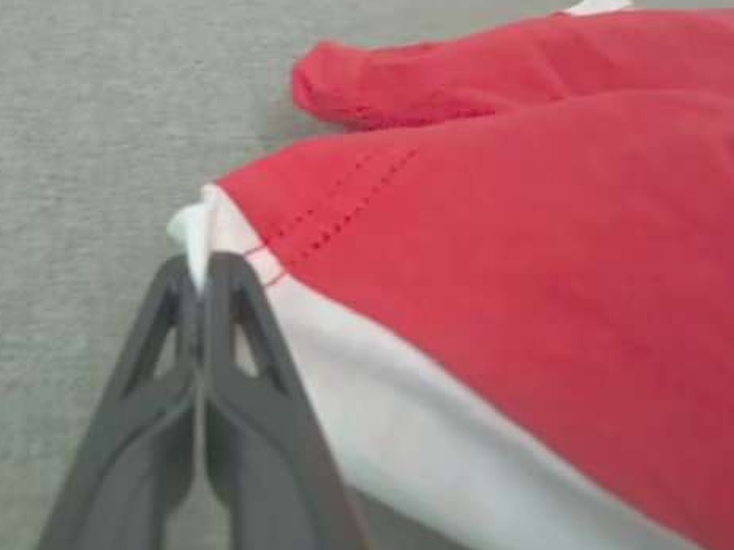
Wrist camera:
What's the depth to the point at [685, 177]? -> 14.3 cm.
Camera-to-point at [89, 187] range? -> 16.9 cm.
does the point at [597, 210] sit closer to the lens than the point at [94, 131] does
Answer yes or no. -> Yes.
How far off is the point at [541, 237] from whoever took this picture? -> 13.9 cm.
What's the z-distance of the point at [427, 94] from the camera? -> 18.2 cm.
